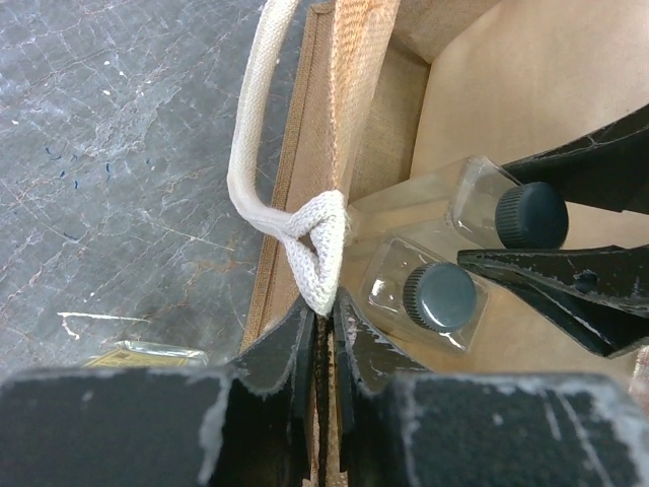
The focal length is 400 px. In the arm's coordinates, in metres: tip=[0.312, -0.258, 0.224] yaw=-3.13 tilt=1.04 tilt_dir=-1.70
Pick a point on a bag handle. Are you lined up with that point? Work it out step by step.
Bag handle: pixel (320, 220)
Where the gripper would land if it went straight down: (273, 297)
Gap right in the image ≈ -0.010 m (as if seen from straight overhead; perspective puts the point's pixel right of the landing spot)
Gap up in the image ≈ 0.020 m
Image right, in the arm's axes = (cos(yaw), sin(yaw)) = (cos(-3.13), sin(-3.13)) = (-1.000, -0.012)
Image up, in the arm's axes = (-sin(yaw), cos(yaw)) = (0.012, -1.000)
Move = gap right * image right + gap up * image up = -0.010 * (-1.000, -0.012) + 0.020 * (0.012, -1.000) = (0.010, -0.020) m
Goal = tip + move = (0.312, -0.258) + (0.010, -0.020) = (0.322, -0.278) m
Distance to move = sqrt(0.010^2 + (-0.020)^2) = 0.022 m
Lined up (within 0.02 m)? 0.022 >= 0.02, so no
